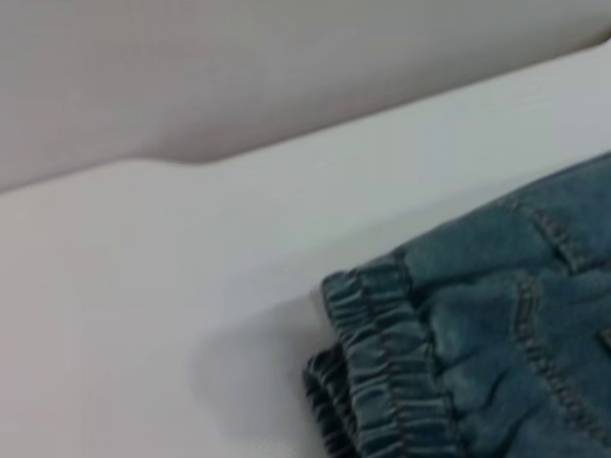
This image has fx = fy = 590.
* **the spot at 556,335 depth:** 278 mm
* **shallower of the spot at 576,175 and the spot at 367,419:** the spot at 367,419
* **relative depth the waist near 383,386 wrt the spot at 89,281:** -59 mm
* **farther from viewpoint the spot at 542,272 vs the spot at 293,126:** the spot at 293,126
